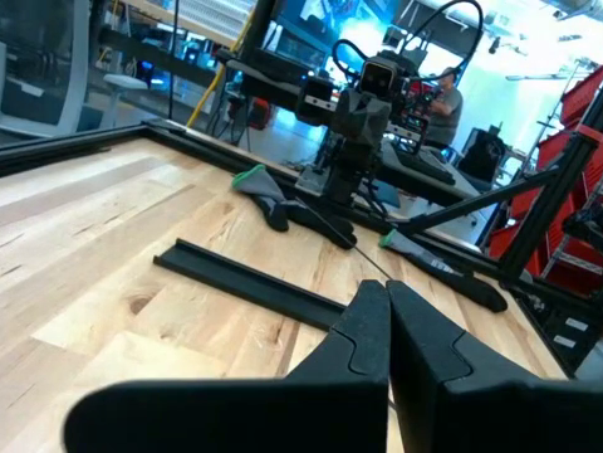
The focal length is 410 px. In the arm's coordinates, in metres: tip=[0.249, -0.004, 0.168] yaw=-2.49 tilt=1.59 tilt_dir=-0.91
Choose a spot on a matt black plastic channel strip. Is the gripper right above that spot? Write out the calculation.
Matt black plastic channel strip: at (187, 258)
Spot straight below the gripper: below the image
Error right in the image: about -0.127 m
Error up in the image: about 0.290 m
Image right, in the arm's axes = (cos(yaw), sin(yaw)) = (cos(-2.49), sin(-2.49)) = (-0.795, -0.606)
Image up, in the arm's axes = (-sin(yaw), cos(yaw)) = (0.606, -0.795)
Move = error right * image right + error up * image up = -0.127 * (-0.795, -0.606) + 0.290 * (0.606, -0.795) = (0.277, -0.154) m
Goal = tip + move = (0.249, -0.004) + (0.277, -0.154) = (0.526, -0.158) m
Length of the move = sqrt(0.277^2 + (-0.154)^2) = 0.317 m
Lined up (within 0.02 m)? 0.317 >= 0.02, so no
